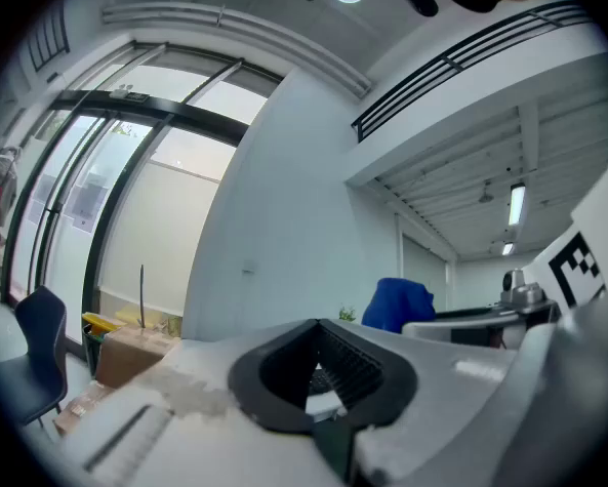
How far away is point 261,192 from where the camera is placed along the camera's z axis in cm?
119.9

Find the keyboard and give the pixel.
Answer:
[324, 378]

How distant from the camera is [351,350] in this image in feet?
0.224

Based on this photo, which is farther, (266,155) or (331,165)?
(331,165)

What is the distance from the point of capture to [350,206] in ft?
5.531

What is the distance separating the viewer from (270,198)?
122.8 centimetres

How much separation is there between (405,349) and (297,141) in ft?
5.975

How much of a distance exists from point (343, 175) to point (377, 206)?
0.680 meters

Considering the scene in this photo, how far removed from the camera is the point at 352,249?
1579 mm

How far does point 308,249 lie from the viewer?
4.332ft

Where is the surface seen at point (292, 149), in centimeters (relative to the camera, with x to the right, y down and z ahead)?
(-12.4, -95.8, 142.2)

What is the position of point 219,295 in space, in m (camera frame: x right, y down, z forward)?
(-0.555, 0.344, 0.933)

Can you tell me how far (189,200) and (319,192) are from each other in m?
1.235

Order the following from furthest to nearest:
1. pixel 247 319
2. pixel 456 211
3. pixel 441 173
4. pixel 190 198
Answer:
1. pixel 456 211
2. pixel 441 173
3. pixel 190 198
4. pixel 247 319

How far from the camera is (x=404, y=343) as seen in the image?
59 mm

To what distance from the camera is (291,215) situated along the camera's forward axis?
1.300 meters

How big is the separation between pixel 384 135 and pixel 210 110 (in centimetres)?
195.8

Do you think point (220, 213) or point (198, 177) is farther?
point (198, 177)
